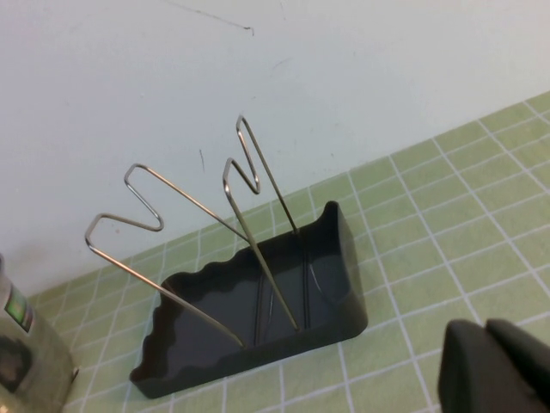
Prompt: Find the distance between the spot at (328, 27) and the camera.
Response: 20.9 inches

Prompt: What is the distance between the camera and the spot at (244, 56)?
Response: 21.7 inches

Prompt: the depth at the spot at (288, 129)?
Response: 23.4 inches

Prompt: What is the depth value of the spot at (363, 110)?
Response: 22.9 inches

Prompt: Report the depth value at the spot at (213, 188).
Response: 25.4 inches

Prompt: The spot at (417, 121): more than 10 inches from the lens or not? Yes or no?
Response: yes

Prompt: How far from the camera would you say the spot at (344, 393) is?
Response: 14.5 inches

